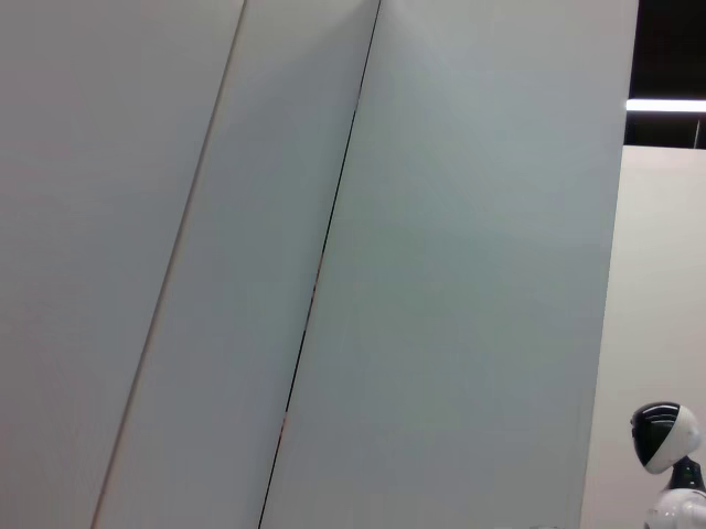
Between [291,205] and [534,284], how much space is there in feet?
1.101

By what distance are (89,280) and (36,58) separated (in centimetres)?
15.7

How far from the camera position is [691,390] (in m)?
2.655

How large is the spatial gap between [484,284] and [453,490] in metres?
0.268

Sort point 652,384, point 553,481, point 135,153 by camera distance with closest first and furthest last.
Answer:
point 135,153 < point 553,481 < point 652,384

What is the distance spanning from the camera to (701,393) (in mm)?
2646

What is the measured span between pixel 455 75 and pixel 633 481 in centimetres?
211.3

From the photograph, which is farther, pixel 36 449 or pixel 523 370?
pixel 523 370

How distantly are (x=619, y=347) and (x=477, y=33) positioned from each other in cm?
207.4

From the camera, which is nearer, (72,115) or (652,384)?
(72,115)

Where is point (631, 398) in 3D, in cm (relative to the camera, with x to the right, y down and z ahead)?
(113.0, 52.2, 268.5)

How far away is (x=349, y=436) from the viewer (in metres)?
0.895

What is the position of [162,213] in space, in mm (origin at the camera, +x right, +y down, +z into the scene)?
(-154, -45, 566)

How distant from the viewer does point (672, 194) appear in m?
2.928

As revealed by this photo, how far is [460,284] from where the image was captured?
35.92 inches

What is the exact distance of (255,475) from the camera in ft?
2.803

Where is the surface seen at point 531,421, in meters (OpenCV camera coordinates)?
(0.231, 0.193, 0.842)

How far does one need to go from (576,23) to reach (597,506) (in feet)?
6.930

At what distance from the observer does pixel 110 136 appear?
495 millimetres

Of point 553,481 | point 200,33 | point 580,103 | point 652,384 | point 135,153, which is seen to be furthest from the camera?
point 652,384

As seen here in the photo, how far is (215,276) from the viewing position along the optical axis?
26.20 inches

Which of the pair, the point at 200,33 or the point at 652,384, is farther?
the point at 652,384

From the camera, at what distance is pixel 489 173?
95.0 centimetres
